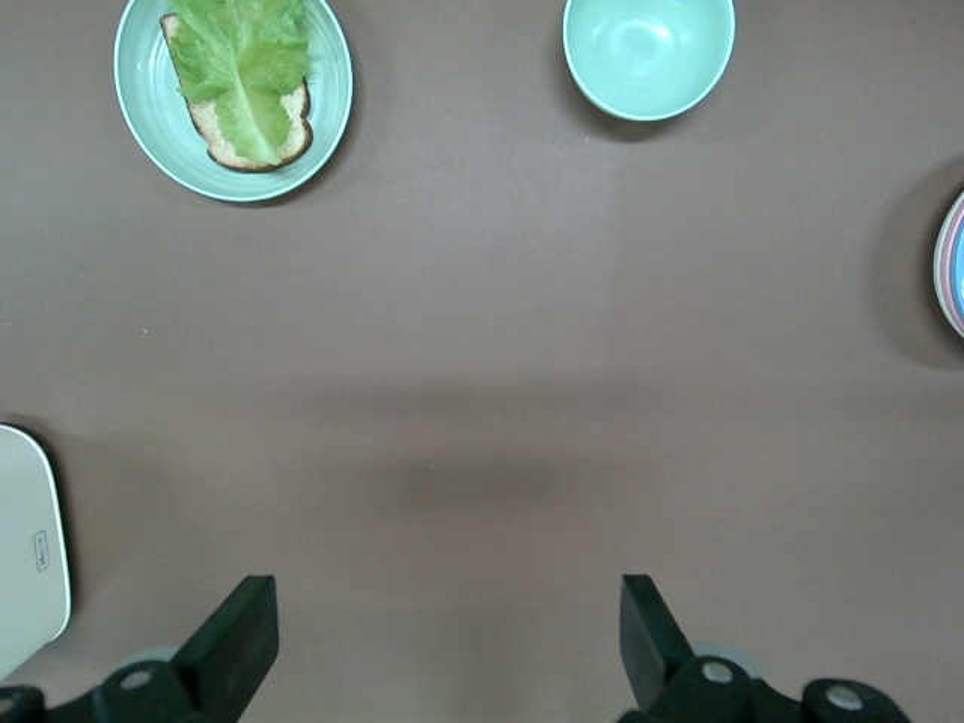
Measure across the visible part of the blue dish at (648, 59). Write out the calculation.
Real size: about 12.8 cm
Edges: (567, 60), (728, 60)
Size in the image = 728 - 567 = 161 px
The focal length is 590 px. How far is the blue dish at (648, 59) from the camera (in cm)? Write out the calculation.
Distance from the camera = focal length * real size / size in the image = 590 * 12.8 / 161 = 46.9 cm
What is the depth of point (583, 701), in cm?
61.5
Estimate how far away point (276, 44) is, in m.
0.475
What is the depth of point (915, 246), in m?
0.533
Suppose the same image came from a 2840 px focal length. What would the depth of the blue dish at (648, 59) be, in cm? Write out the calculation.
Distance from the camera = focal length * real size / size in the image = 2840 * 12.8 / 161 = 225.8 cm
